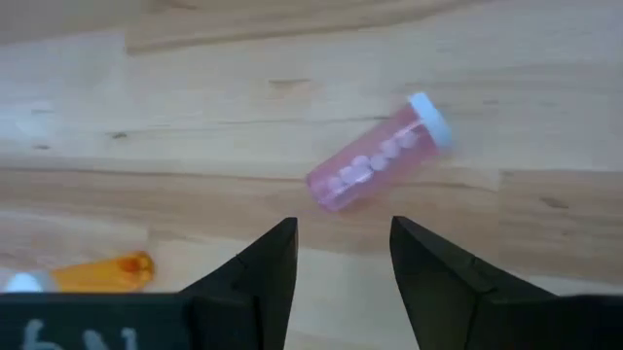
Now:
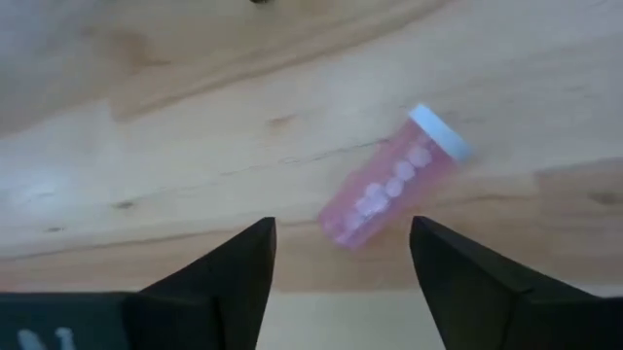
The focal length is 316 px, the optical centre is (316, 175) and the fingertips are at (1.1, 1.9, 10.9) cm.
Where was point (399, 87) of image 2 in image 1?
[404, 72]
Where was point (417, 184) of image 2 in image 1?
[400, 163]
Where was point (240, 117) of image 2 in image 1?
[248, 73]
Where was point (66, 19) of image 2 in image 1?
out of view
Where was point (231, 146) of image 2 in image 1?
[233, 98]
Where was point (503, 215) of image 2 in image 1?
[468, 203]
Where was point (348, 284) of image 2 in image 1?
[327, 245]
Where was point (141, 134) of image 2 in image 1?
[149, 71]
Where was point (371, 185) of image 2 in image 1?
[359, 157]
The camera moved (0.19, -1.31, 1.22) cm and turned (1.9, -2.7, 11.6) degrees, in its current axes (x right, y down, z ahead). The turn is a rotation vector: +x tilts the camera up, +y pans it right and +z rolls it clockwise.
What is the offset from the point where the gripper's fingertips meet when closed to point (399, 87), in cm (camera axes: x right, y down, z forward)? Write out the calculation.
Same point in image 1: (404, 72)
Lens distortion: small
Corrected for the turn = (404, 72) rotated by (-1.9, 2.7, -11.6) degrees = (397, 65)
Parallax in y = 65 - 87 = -22 px
Pixels from centre = 65 - 175 = -110 px
Depth = (focal length · move down - pixels from centre · move ahead) / parallax = (316 · (-1.31) - (-110) · 1.22) / (-22) = (-413.96 - (-134.2)) / (-22) = -279.76 / (-22) = 12.7 cm
Right of the camera = (x - centre x) · depth / focal length = (399 - 316) · 12.7 / 316 = 3.3 cm
Down from the camera = (y - centre y) · depth / focal length = (87 - 175) · 12.7 / 316 = -3.5 cm
Offset = (right, down, depth) - fingertips = (3.3, -3.5, 12.7) - (1.1, 1.9, 10.9) = (2.2, -5.4, 1.8) cm
If I closed now, would that point be between the fingertips? no
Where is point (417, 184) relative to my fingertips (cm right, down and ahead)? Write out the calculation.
Same point in image 1: (400, 163)
Lens distortion: small
Corrected for the turn = (400, 163) rotated by (-1.9, 2.7, -11.6) degrees = (413, 155)
Parallax in y = 155 - 184 = -29 px
Pixels from centre = 155 - 175 = -20 px
Depth = (focal length · move down - pixels from centre · move ahead) / parallax = (316 · (-1.31) - (-20) · 1.22) / (-29) = (-413.96 - (-24.4)) / (-29) = -389.56 / (-29) = 13.4 cm
Right of the camera = (x - centre x) · depth / focal length = (417 - 316) · 13.4 / 316 = 4.3 cm
Down from the camera = (y - centre y) · depth / focal length = (184 - 175) · 13.4 / 316 = 0.4 cm
Offset = (right, down, depth) - fingertips = (4.3, 0.4, 13.4) - (1.1, 1.9, 10.9) = (3.2, -1.5, 2.5) cm
If I closed now, would that point be between the fingertips? no
